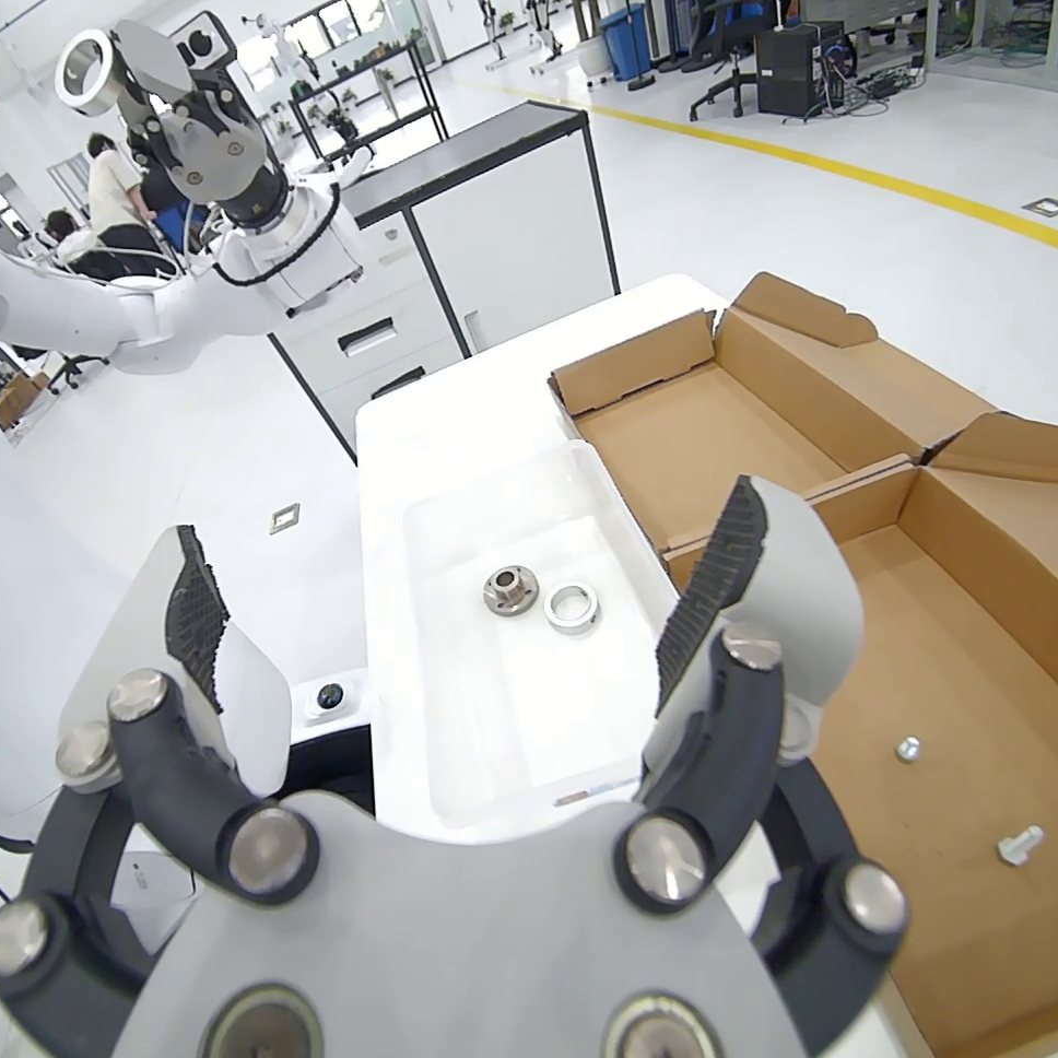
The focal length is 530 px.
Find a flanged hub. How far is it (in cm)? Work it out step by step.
Position in the image: (509, 589)
Opposite edges: (484, 597), (538, 585)
Size in pixels = √((538 - 484)² + (597 - 585)²) = 55 px
Real size ≈ 5.4 cm
Distance from the camera = focal length · real size / size in pixels = 530 · 5.4 / 55 = 52.0 cm
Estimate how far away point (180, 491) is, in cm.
242.4
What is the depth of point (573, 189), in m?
1.011
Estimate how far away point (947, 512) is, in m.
0.378
